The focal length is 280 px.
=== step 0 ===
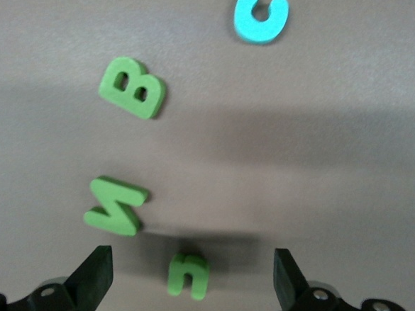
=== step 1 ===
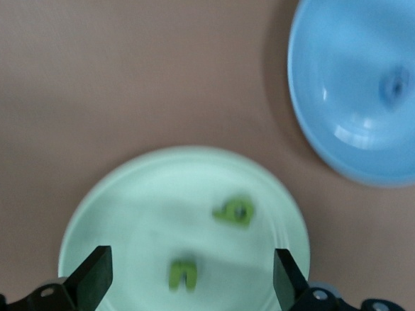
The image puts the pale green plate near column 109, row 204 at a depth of 8.3 inches.
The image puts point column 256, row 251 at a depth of 9.4 inches.
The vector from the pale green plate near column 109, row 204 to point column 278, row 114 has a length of 6.1 inches.
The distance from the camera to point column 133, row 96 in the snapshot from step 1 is 8.6 inches.
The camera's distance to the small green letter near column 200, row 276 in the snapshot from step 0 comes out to 6.3 inches.
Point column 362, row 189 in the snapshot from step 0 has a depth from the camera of 5.9 inches.
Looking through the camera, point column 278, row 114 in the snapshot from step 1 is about 9.3 inches away.
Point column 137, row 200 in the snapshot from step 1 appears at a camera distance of 8.6 inches.
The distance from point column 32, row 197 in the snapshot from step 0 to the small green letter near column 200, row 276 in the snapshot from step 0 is 4.4 inches.
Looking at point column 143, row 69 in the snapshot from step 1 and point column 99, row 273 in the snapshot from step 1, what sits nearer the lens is point column 99, row 273 in the snapshot from step 1.
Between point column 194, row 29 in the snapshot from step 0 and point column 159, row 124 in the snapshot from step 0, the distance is 2.1 inches.
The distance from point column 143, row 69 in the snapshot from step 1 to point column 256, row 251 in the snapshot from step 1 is 7.1 inches.
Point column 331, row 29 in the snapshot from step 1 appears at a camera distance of 8.9 inches.
